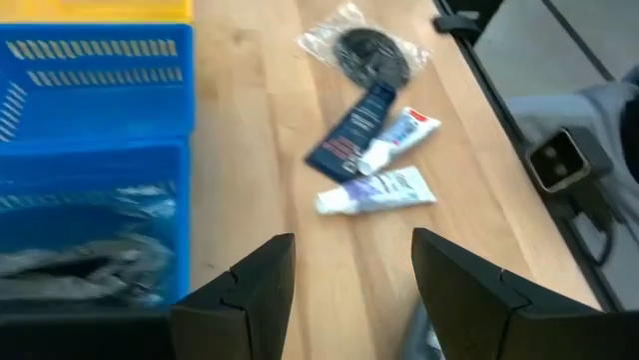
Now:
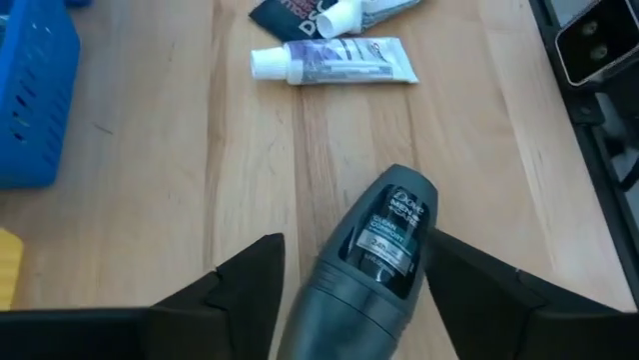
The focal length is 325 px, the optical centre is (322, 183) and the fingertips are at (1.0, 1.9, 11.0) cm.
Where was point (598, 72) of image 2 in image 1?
[563, 181]
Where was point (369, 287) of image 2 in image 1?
out of view
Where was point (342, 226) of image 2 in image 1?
[404, 324]
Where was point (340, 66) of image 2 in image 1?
[382, 198]
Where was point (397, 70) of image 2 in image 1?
[421, 194]
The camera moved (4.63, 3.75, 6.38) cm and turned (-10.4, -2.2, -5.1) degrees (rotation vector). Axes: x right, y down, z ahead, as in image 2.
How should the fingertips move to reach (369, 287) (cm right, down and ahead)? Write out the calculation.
Same point in image 1: out of view, so can't triangulate
Depth: about 12.1 cm
Right of the camera = (x - centre x) * depth / focal length = (369 - 322) * 12.1 / 325 = 1.7 cm
Down from the camera = (y - centre y) * depth / focal length = (287 - 183) * 12.1 / 325 = 3.9 cm
Offset = (right, down, depth) - fingertips = (1.7, 3.9, 12.1) - (1.0, 1.9, 11.0) = (0.7, 2.0, 1.1) cm
Would closing now pinch that exact spot? no
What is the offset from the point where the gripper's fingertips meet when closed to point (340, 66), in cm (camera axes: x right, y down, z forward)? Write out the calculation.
Same point in image 1: (382, 198)
Lens distortion: small
With the camera's turn undone = (382, 198) rotated by (10.4, 2.2, 5.1) degrees = (397, 145)
Shift in y = 145 - 66 = 79 px
Pixels from centre = 145 - 183 = -38 px
Depth = (focal length * move down - pixels from centre * move ahead) / shift = (325 * 3.75 - (-38) * 6.38) / 79 = (1218.75 - (-242.44)) / 79 = 1461.19 / 79 = 18.5 cm
Right of the camera = (x - centre x) * depth / focal length = (340 - 322) * 18.5 / 325 = 1.0 cm
Down from the camera = (y - centre y) * depth / focal length = (66 - 183) * 18.5 / 325 = -6.7 cm
Offset = (right, down, depth) - fingertips = (1.0, -6.7, 18.5) - (1.0, 1.9, 11.0) = (0.0, -8.6, 7.5) cm
Would closing now pinch that exact spot? no
